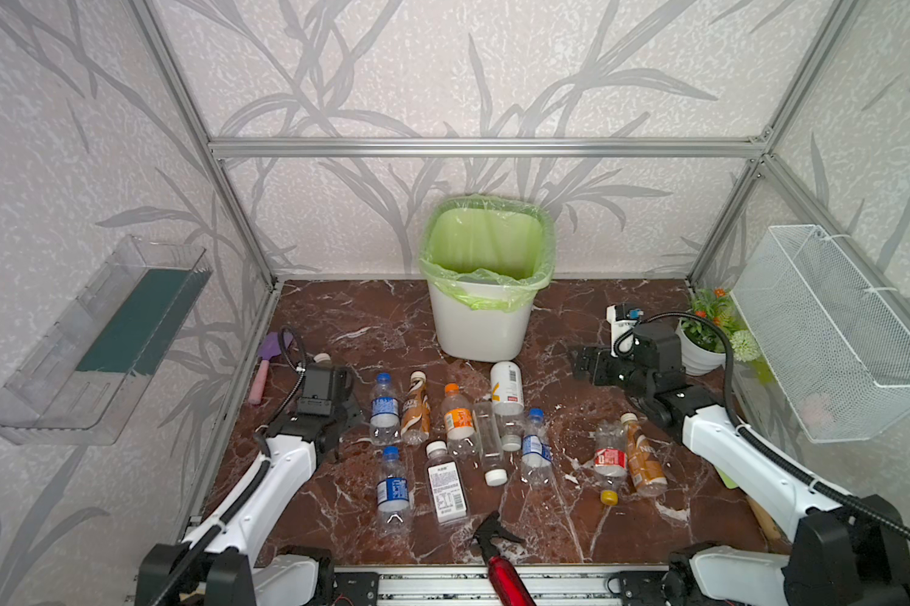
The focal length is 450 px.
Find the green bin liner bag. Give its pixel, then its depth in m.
(493, 253), 1.063 m
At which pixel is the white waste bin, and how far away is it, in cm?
(465, 330), 97.5 cm
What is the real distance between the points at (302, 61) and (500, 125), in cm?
40.9
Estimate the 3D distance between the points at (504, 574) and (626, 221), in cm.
87.0
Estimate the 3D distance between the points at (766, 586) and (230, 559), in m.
0.58
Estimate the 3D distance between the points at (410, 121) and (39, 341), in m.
0.73
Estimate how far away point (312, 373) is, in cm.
67.2
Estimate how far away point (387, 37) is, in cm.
82.9
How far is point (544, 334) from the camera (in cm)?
112.3
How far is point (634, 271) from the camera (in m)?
1.29
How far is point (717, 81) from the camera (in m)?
0.89
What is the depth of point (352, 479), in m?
0.88
